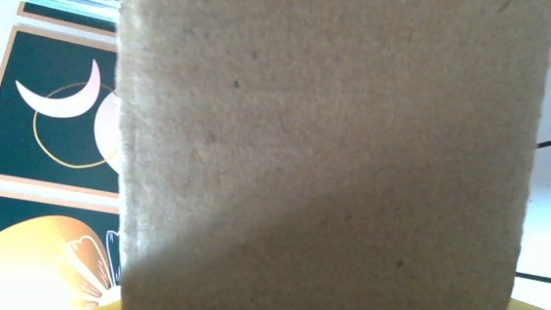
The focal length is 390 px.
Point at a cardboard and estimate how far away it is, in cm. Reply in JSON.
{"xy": [331, 84], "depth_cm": 5.4}
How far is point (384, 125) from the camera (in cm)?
5.5
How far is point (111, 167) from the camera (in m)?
0.79
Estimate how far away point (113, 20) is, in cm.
85.5
